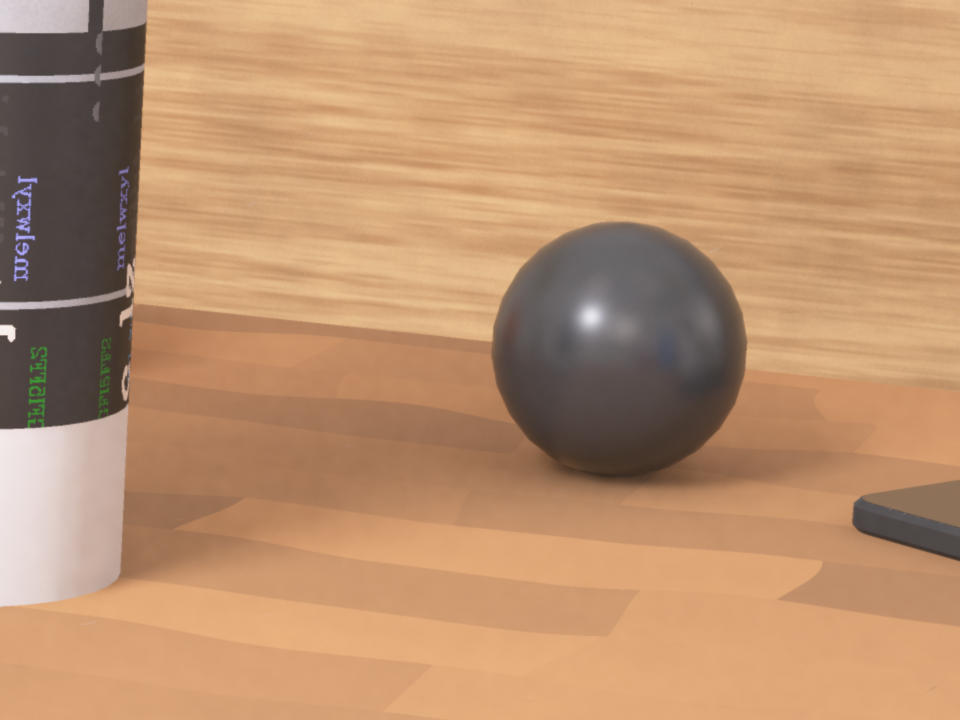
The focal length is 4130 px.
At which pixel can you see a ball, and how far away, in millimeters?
(619, 349), 1046 millimeters

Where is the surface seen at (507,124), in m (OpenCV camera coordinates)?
(0.009, -0.079, 1.385)

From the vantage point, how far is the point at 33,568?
91.4cm

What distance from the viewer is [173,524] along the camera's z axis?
0.999m

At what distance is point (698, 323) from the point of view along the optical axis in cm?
105.2

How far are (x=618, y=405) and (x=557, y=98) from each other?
34.5cm

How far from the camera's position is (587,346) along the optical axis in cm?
104.7

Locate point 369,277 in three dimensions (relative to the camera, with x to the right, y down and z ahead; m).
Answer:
(-0.038, -0.028, 1.406)

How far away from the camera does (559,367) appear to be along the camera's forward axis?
1.050 metres

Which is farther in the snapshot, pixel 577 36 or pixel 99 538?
pixel 577 36

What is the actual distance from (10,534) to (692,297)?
0.220 m

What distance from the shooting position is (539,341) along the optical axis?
105.3 cm

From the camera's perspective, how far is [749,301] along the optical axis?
137.5 centimetres

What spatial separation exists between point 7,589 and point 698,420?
22.0 centimetres

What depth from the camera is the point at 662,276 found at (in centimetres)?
105.3

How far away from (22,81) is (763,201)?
1.692ft

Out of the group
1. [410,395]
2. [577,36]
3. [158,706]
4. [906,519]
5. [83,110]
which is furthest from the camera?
[577,36]

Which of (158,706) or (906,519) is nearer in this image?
(158,706)
